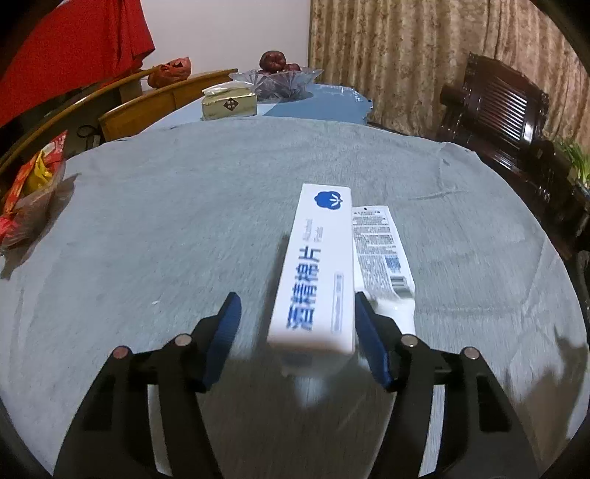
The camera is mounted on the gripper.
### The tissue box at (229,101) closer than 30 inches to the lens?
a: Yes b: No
a

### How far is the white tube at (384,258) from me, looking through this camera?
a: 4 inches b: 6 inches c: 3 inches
b

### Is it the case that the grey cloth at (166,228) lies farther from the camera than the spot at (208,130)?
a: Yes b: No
b

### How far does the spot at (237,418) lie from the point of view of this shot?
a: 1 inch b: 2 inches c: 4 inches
c

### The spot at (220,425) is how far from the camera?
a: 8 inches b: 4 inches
b

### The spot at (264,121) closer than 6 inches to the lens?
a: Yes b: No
b

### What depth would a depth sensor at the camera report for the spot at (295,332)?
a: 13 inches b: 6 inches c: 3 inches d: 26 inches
c

